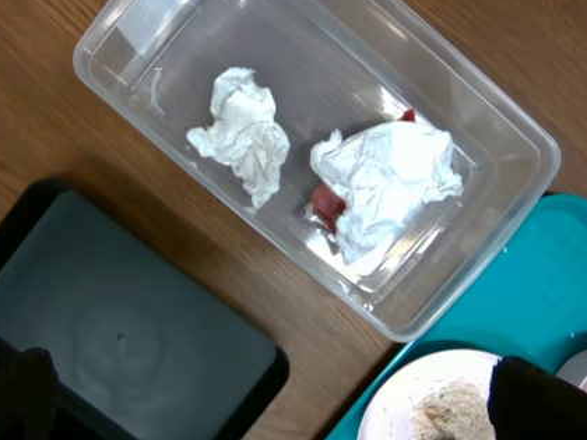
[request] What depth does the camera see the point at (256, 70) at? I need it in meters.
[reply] Depth: 0.411 meters.
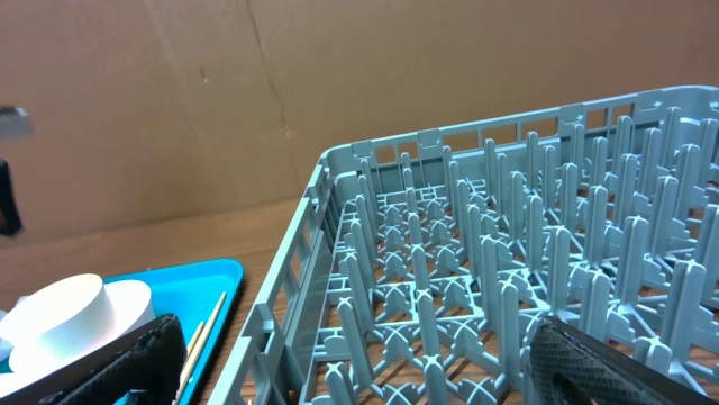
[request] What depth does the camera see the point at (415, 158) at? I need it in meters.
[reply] Depth: 0.521 meters.
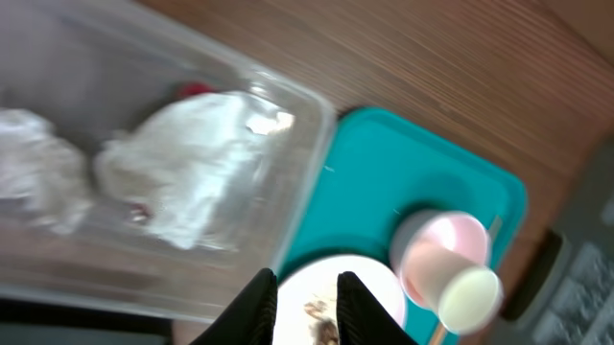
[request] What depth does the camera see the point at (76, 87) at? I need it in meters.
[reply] Depth: 0.256 meters.
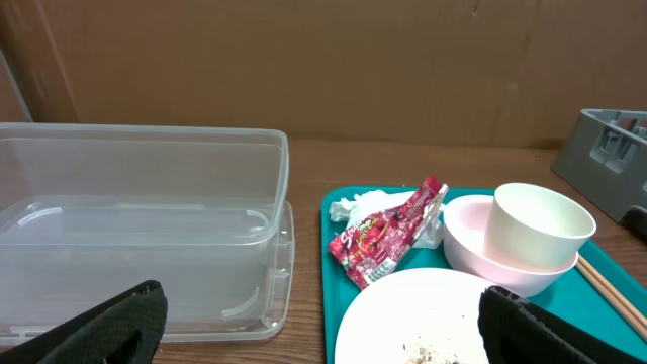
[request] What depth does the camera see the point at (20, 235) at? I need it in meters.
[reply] Depth: 0.344 meters.
